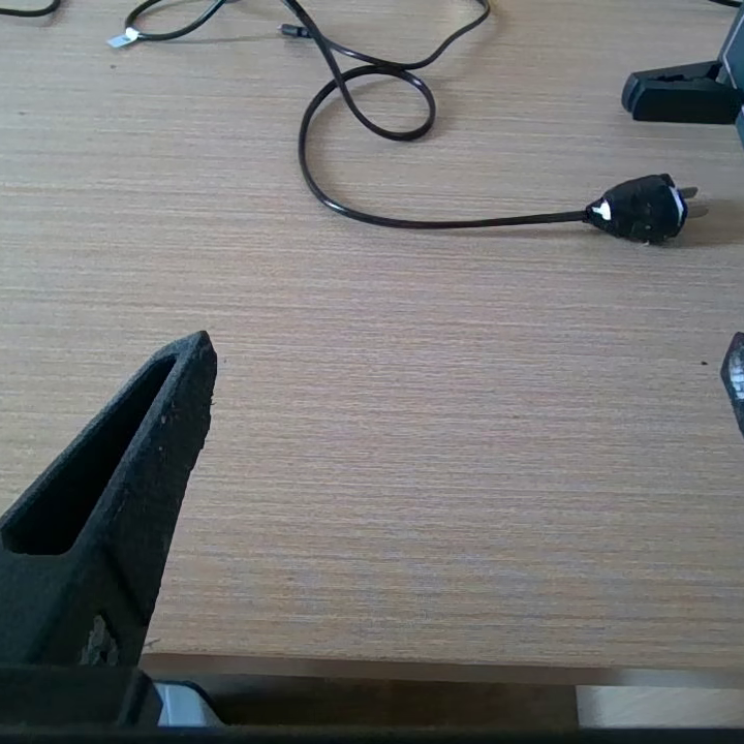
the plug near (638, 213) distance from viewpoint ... 34.7 centimeters
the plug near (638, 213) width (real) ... 3.6 centimeters
